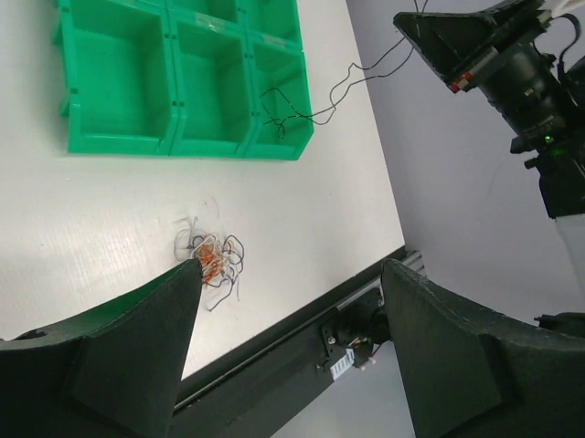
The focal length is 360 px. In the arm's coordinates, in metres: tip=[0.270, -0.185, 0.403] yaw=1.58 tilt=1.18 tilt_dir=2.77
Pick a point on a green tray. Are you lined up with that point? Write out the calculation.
Green tray: at (119, 104)
Spot straight below the gripper: (80, 272)
Gap right in the image ≈ 0.026 m
Gap up in the image ≈ 0.226 m
Image right, in the arm's axes = (cos(yaw), sin(yaw)) = (cos(1.58), sin(1.58)) = (-0.009, 1.000)
Image up, in the arm's axes = (-sin(yaw), cos(yaw)) = (-1.000, -0.009)
Move = gap right * image right + gap up * image up = 0.026 * (-0.009, 1.000) + 0.226 * (-1.000, -0.009) = (-0.226, 0.024) m
Target = tip + move = (0.270, -0.185) + (-0.226, 0.024) = (0.044, -0.161) m
Distance to move = sqrt((-0.226)^2 + 0.024^2) = 0.227 m
Lined up (within 0.02 m)? 0.227 >= 0.02, so no
